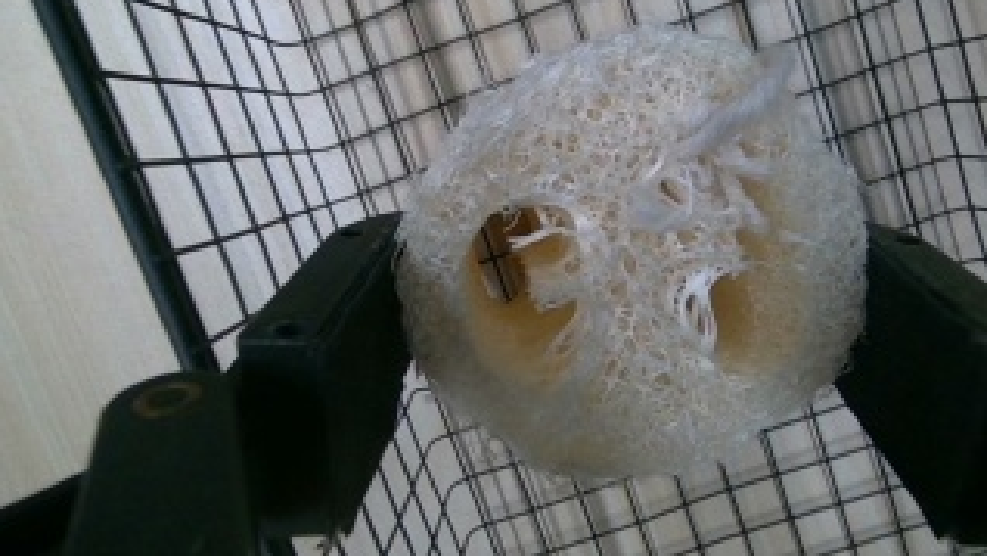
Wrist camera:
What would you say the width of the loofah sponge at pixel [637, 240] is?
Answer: 60 millimetres
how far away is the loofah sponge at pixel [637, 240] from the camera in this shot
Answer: 80 millimetres
